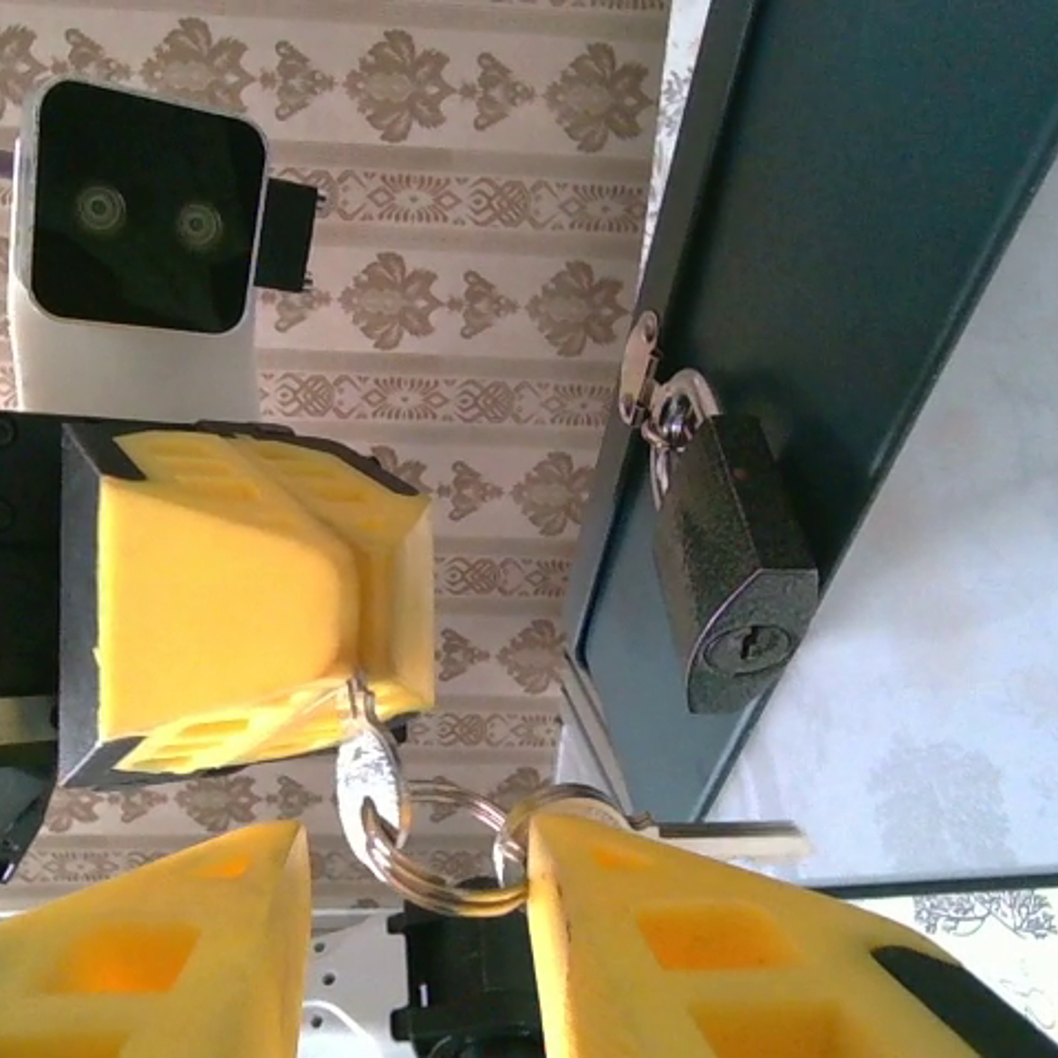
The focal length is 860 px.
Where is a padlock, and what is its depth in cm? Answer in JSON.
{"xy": [737, 567], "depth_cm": 10.3}
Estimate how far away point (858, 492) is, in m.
0.10
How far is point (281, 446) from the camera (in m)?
0.15
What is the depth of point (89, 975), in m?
0.07
